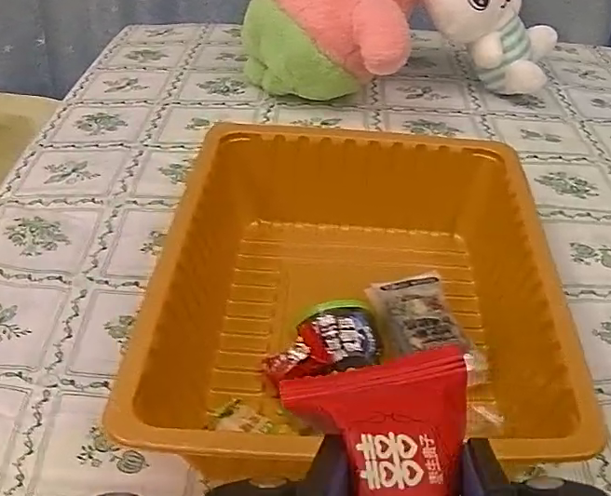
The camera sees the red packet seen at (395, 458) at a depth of 5.4 inches.
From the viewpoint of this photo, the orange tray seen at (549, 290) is 13.4 inches away.
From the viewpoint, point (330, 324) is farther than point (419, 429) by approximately 9.4 inches.
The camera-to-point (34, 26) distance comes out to 45.1 inches.
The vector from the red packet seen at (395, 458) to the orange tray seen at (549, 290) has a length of 9.0 inches.
